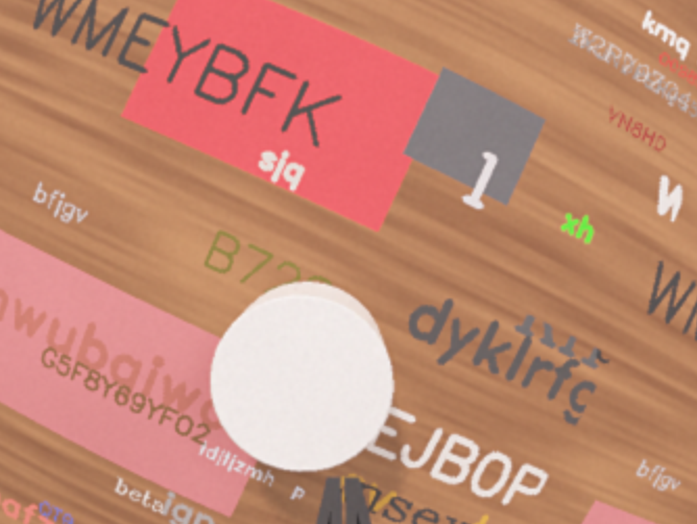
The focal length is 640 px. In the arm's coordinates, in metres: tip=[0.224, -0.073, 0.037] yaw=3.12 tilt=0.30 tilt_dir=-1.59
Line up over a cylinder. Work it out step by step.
Cylinder: pixel (303, 378)
Going straight down, the gripper lands at: (342, 432)
Error right in the image ≈ -0.007 m
Error up in the image ≈ 0.023 m
Image right, in the arm's axes = (cos(yaw), sin(yaw)) = (cos(3.12), sin(3.12)) = (-1.000, 0.022)
Image up, in the arm's axes = (-sin(yaw), cos(yaw)) = (-0.022, -1.000)
Move = error right * image right + error up * image up = -0.007 * (-1.000, 0.022) + 0.023 * (-0.022, -1.000) = (0.006, -0.023) m
New position = tip + move = (0.224, -0.073) + (0.006, -0.023) = (0.230, -0.096) m
Length of the move = sqrt(0.006^2 + (-0.023)^2) = 0.024 m
Lined up before moving (within 0.02 m)? 0.024 >= 0.02, so no
